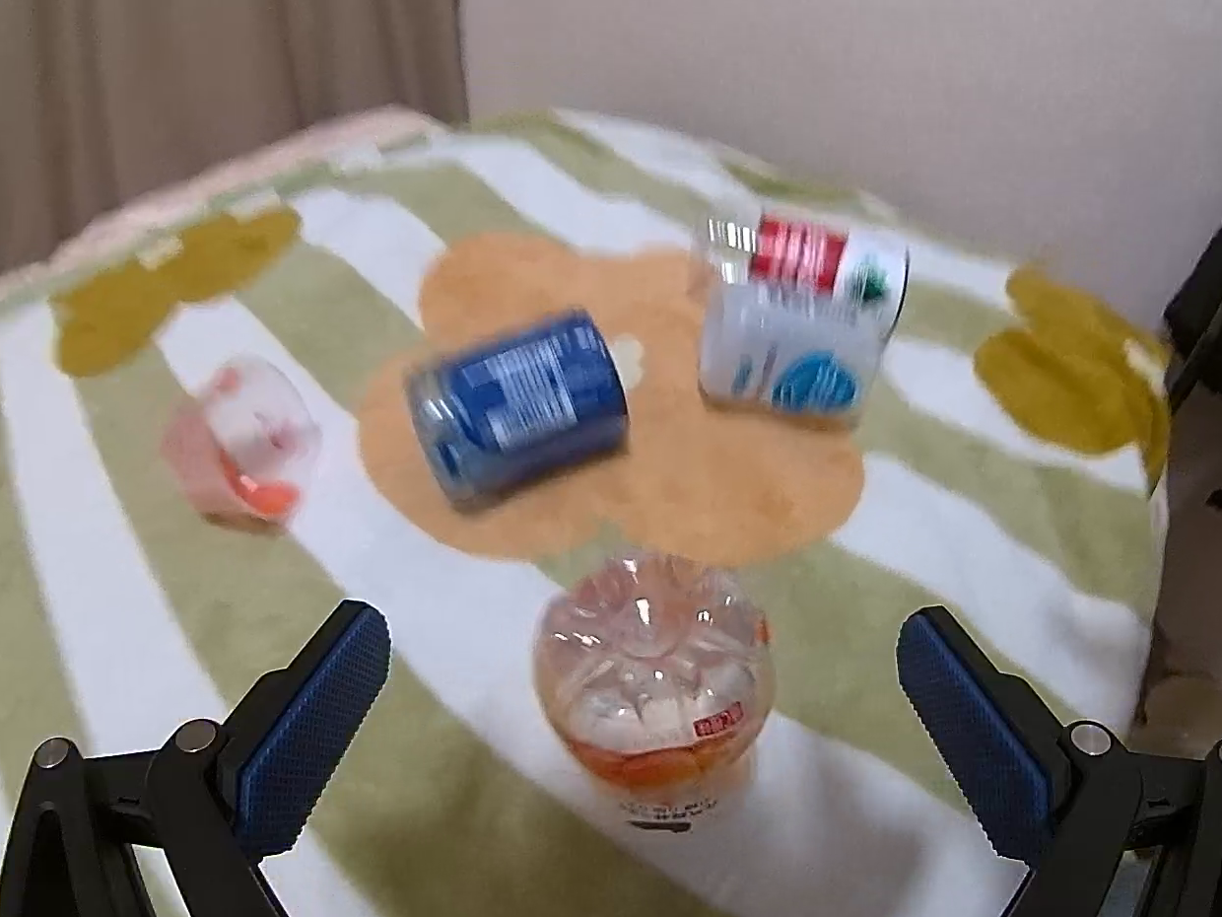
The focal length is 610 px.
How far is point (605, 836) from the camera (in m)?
0.170
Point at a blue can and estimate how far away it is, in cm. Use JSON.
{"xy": [515, 411], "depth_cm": 24.4}
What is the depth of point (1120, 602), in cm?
24.1
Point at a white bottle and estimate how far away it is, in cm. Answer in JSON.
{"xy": [789, 362], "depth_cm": 28.7}
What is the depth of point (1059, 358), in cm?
34.8
